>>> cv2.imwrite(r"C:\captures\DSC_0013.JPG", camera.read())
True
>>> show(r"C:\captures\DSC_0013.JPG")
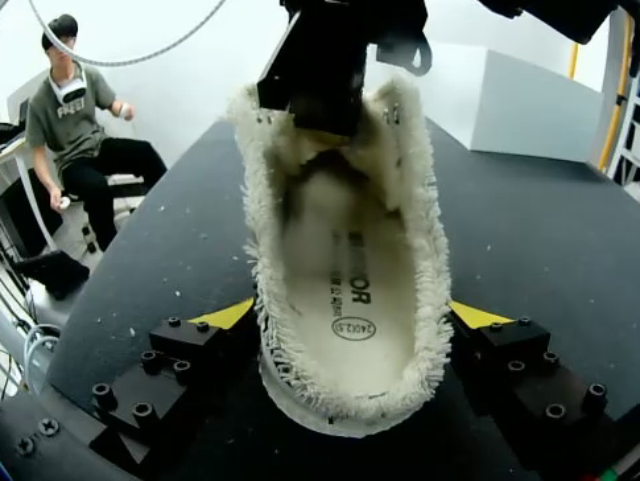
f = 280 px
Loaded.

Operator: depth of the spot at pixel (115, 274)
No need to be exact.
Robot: The spot at pixel (115, 274) sits 16 cm from the camera.
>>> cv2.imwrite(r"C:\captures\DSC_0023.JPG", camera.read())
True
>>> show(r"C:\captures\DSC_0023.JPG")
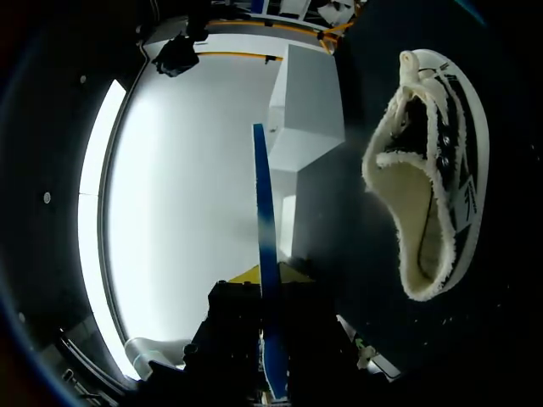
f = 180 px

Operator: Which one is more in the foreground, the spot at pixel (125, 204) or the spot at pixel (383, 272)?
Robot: Comparing the spot at pixel (125, 204) and the spot at pixel (383, 272), the smaller distance from the camera belongs to the spot at pixel (383, 272).
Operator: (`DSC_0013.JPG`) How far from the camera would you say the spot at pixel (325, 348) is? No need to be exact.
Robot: The distance from the camera to the spot at pixel (325, 348) comes out to 10 cm.
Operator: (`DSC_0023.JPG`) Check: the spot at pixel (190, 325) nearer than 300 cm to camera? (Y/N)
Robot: Y
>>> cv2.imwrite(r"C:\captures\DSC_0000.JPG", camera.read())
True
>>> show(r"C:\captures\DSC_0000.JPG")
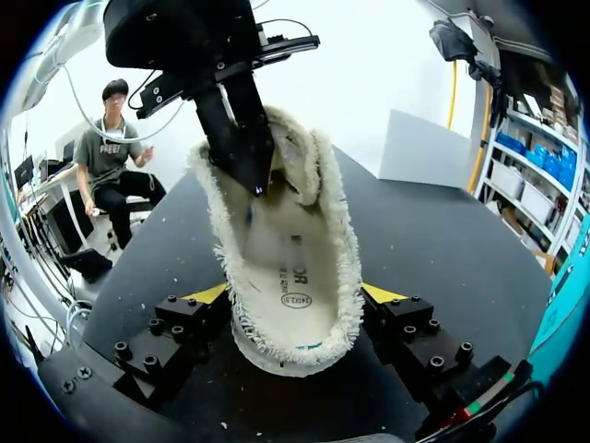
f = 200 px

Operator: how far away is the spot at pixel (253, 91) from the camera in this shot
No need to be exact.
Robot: Relative to the camera, the spot at pixel (253, 91) sits at a depth of 10 cm.
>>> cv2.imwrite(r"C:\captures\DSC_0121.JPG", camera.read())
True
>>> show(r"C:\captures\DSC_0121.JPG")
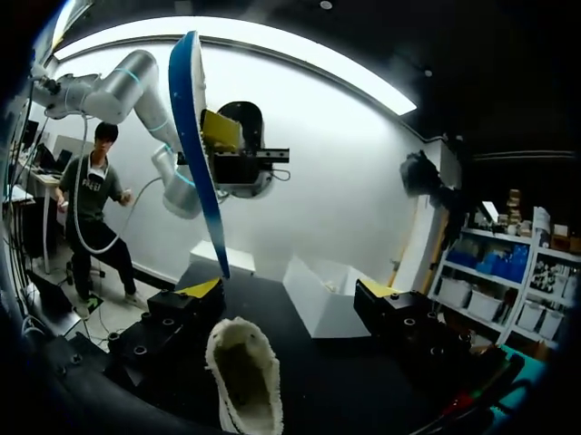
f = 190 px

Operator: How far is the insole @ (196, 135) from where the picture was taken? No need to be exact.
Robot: Looking through the camera, the insole @ (196, 135) is about 7 cm away.
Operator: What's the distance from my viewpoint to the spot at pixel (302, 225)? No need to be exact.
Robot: In this image, the depth of the spot at pixel (302, 225) is roughly 169 cm.
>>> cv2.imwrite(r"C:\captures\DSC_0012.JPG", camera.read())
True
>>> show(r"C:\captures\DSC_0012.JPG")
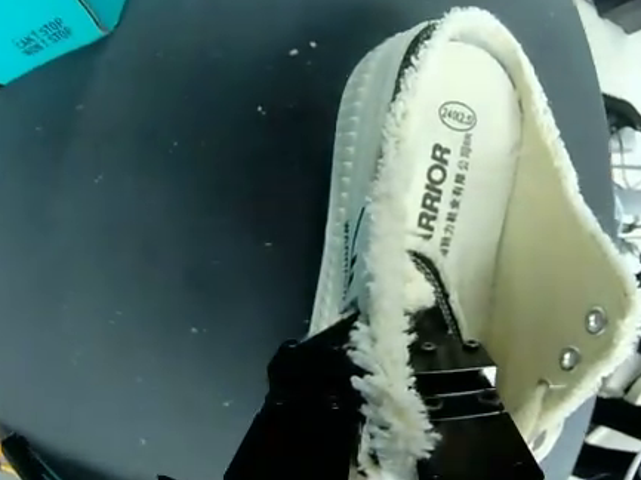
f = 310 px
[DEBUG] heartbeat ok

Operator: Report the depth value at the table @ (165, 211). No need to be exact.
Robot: Measured from the camera, the table @ (165, 211) is 15 cm away.
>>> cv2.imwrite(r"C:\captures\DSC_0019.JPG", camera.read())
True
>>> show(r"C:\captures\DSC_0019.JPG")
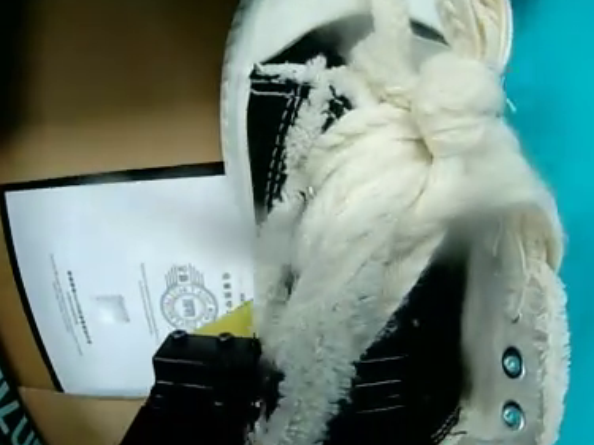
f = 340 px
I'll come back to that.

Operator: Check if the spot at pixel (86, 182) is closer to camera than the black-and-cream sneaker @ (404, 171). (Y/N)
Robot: N
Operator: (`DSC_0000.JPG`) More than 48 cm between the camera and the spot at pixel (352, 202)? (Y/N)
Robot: N
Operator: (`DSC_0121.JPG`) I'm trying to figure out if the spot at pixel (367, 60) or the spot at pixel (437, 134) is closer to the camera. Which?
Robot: In the depth comparison of the spot at pixel (367, 60) and the spot at pixel (437, 134), the closer one is the spot at pixel (367, 60).
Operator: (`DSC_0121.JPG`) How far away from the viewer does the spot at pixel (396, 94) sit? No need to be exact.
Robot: From where the picture was taken, the spot at pixel (396, 94) is about 148 cm away.
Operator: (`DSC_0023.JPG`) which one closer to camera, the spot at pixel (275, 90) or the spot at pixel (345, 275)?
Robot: Of the spot at pixel (345, 275) and the spot at pixel (275, 90), the one nearer the lens is the spot at pixel (345, 275).
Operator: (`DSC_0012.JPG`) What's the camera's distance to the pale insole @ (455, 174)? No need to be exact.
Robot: As far as I can tell, the pale insole @ (455, 174) is 11 cm from the camera.
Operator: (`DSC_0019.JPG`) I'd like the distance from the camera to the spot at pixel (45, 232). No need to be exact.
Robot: From where the picture was taken, the spot at pixel (45, 232) is about 12 cm away.
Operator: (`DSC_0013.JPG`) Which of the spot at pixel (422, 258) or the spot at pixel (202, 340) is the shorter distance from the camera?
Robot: Of the spot at pixel (422, 258) and the spot at pixel (202, 340), the lower depth value goes to the spot at pixel (202, 340).
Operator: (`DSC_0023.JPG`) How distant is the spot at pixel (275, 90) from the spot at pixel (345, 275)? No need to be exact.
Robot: From the spot at pixel (345, 275) to the spot at pixel (275, 90) it is 64 cm.
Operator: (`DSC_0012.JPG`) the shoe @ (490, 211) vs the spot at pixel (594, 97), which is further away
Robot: Checking the shoe @ (490, 211) against the spot at pixel (594, 97), the farther from the camera turns out to be the spot at pixel (594, 97).
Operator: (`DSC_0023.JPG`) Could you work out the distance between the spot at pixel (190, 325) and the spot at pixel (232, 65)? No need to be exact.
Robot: From the spot at pixel (190, 325) to the spot at pixel (232, 65) it is 279 cm.
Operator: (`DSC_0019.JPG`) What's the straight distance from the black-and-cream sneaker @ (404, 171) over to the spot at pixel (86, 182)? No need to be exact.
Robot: The straight-line distance between the black-and-cream sneaker @ (404, 171) and the spot at pixel (86, 182) is 12 cm.
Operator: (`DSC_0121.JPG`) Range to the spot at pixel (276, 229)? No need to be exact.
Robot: The spot at pixel (276, 229) is at a depth of 163 cm.
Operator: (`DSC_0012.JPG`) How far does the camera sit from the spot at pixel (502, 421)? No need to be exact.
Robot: The spot at pixel (502, 421) is at a depth of 6 cm.
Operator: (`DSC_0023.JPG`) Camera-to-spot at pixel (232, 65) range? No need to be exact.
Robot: The picture puts the spot at pixel (232, 65) at a depth of 151 cm.
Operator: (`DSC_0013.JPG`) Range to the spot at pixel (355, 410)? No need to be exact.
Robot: The distance from the camera to the spot at pixel (355, 410) is 8 cm.
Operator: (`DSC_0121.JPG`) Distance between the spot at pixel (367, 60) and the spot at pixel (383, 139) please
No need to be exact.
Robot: The spot at pixel (367, 60) and the spot at pixel (383, 139) sit about 97 cm from each other.
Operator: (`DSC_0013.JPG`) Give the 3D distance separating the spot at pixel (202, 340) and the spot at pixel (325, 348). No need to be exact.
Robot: The distance separating the spot at pixel (202, 340) and the spot at pixel (325, 348) is roughly 4 cm.
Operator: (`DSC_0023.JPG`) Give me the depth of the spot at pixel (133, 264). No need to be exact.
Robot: In camera coordinates, the spot at pixel (133, 264) has a depth of 133 cm.
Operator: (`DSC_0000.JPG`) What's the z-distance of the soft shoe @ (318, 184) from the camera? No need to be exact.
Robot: Along the camera's viewing axis, the soft shoe @ (318, 184) is 12 cm out.
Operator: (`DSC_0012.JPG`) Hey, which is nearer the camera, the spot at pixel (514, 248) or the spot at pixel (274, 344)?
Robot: Between the spot at pixel (514, 248) and the spot at pixel (274, 344), the one closer to the camera is the spot at pixel (514, 248).
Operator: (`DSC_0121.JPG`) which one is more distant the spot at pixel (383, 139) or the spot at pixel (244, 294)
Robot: Between the spot at pixel (383, 139) and the spot at pixel (244, 294), the object deeper in the scene is the spot at pixel (383, 139).
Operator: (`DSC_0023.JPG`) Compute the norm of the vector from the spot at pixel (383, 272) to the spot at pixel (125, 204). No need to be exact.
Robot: As the crow flies, the spot at pixel (383, 272) to the spot at pixel (125, 204) is 197 cm.
